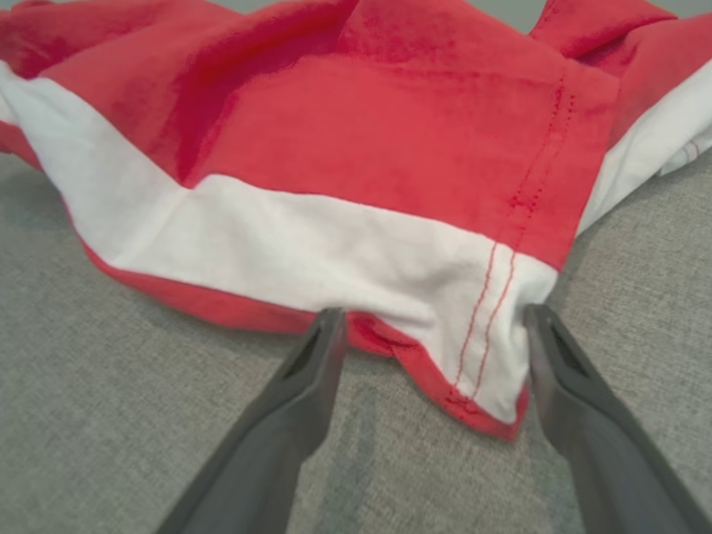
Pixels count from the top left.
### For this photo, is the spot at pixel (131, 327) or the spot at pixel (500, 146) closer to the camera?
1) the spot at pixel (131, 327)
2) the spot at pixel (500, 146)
2

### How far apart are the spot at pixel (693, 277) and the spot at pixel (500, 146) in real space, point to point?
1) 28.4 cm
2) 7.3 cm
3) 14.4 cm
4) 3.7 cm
2

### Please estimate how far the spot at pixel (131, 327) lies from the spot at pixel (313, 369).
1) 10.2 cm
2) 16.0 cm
1

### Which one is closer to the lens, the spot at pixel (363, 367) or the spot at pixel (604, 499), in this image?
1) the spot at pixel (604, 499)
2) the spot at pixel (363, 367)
1

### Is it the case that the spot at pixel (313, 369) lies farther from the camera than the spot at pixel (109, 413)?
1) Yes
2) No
2

